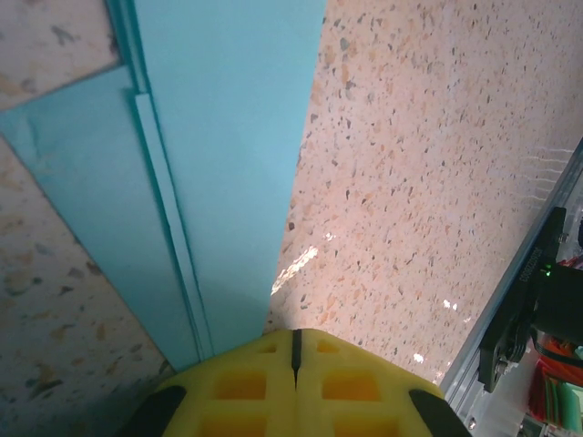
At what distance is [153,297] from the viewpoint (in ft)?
0.209

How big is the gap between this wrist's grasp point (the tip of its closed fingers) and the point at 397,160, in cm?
6.5

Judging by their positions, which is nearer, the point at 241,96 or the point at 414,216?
the point at 241,96

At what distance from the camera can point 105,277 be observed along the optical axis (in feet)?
0.185

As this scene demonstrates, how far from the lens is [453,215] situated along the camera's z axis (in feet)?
0.528

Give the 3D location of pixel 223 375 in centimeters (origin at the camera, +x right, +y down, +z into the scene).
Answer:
(-1.3, 3.1, 6.8)

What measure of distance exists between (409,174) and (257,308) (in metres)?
0.071

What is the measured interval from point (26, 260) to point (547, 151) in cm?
33.7

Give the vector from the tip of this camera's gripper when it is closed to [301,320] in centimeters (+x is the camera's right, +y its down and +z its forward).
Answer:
(0.1, -0.6, 0.4)

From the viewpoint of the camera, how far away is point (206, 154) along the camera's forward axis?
0.066 meters

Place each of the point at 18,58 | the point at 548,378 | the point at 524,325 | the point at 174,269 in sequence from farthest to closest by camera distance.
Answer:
the point at 548,378 → the point at 524,325 → the point at 174,269 → the point at 18,58

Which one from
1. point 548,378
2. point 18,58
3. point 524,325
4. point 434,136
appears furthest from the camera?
point 548,378

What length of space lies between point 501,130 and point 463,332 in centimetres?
12.5

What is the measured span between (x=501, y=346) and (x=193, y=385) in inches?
11.39

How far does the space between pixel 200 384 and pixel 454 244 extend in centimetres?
14.4

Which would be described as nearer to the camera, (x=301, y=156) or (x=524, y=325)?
(x=301, y=156)

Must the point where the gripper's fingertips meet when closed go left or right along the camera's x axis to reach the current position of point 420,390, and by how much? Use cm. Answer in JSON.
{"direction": "right", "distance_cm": 2.1}

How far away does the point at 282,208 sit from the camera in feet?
0.269

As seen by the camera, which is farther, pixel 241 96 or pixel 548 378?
pixel 548 378

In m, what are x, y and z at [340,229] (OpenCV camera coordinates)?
(0.014, 0.003, 0.100)

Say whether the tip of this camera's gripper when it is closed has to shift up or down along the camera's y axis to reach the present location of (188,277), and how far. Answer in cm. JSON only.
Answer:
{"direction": "up", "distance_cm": 2.3}

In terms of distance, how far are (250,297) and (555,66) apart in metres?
0.263

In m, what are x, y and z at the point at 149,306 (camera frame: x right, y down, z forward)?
(-0.025, 0.016, 0.064)

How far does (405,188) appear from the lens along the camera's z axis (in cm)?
12.2

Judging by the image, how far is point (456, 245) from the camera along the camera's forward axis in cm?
17.4

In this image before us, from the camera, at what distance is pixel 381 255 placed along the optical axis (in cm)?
12.1

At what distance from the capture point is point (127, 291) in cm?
6.0
